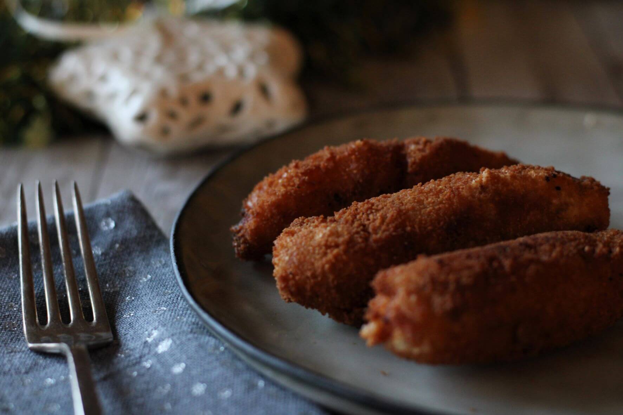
[request] So which is further, the blurred white star ornament @ (x=186, y=83) or the fried potato croquette @ (x=425, y=229)?
[reply] the blurred white star ornament
[request] Does the camera see the point at (x=167, y=176) from a shorter distance than the fork tine @ (x=46, y=261)? (yes/no)
[reply] no
[request] The fried potato croquette @ (x=425, y=229) from the fork tine @ (x=46, y=261), distance? Answer in cm. A rough figure will do. Write numbers in words.
[reply] eleven centimetres
[request] Please report the distance between the lens and the point at (x=420, y=50). Answer in cm. A rough figure will do. Write numbers in words.
[reply] fifty-four centimetres
[request] Report the depth value at the point at (x=180, y=90). Answer in cm. A rough figure will do. Write numbers in words.
[reply] forty centimetres
[request] What distance is the point at (x=468, y=61) from the camera at? Answer in cm. A rough figure will do. Write numbers in words.
[reply] fifty-three centimetres
